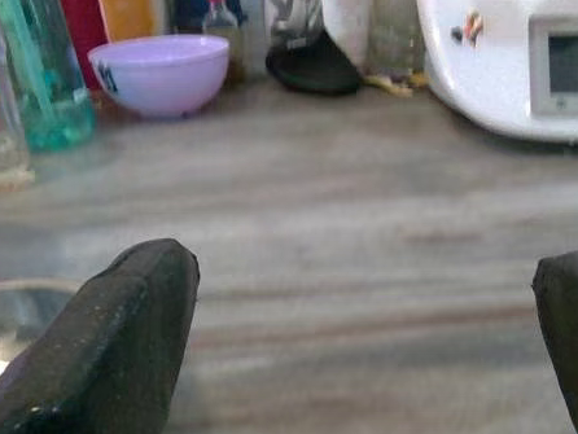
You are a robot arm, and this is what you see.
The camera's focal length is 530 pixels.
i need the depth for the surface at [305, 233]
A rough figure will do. 31 cm
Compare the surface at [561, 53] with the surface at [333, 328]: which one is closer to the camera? The surface at [333, 328]
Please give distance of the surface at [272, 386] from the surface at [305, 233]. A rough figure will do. 13 cm
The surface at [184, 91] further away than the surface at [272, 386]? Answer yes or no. Yes
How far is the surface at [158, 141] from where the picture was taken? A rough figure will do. 49 cm
